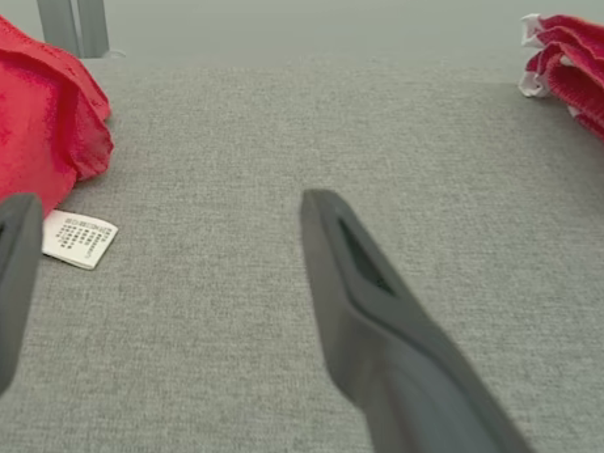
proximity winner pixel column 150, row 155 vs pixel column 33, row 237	pixel column 33, row 237
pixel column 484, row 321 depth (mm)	250
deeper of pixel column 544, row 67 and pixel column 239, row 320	pixel column 544, row 67
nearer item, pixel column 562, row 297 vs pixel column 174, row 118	pixel column 562, row 297
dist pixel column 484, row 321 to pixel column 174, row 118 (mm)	185
